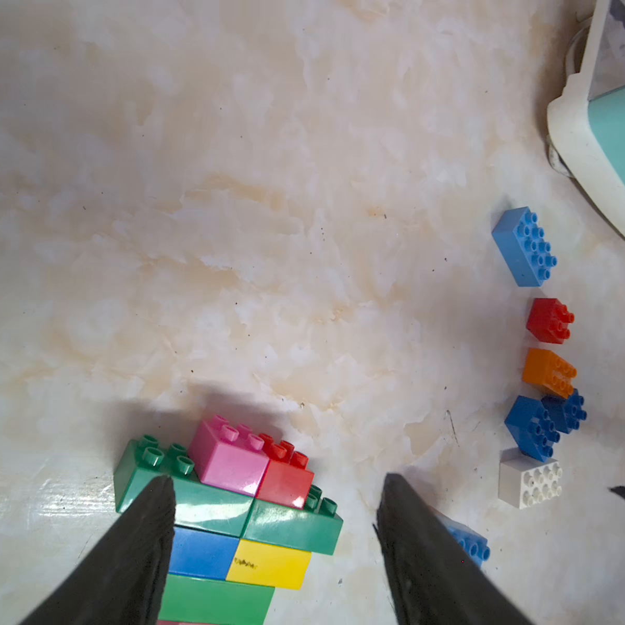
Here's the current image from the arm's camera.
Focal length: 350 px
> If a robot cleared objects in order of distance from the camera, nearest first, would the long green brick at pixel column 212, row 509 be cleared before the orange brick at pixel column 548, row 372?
Yes
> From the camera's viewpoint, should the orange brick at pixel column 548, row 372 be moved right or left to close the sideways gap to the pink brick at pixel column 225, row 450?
Left
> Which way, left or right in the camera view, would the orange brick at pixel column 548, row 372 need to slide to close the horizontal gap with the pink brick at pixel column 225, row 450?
Left
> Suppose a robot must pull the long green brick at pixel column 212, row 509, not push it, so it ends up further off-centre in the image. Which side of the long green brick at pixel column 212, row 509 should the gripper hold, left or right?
Left
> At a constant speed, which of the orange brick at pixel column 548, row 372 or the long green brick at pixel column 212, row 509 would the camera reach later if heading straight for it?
The orange brick
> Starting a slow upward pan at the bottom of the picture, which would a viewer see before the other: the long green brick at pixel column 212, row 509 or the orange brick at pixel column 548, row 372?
The long green brick
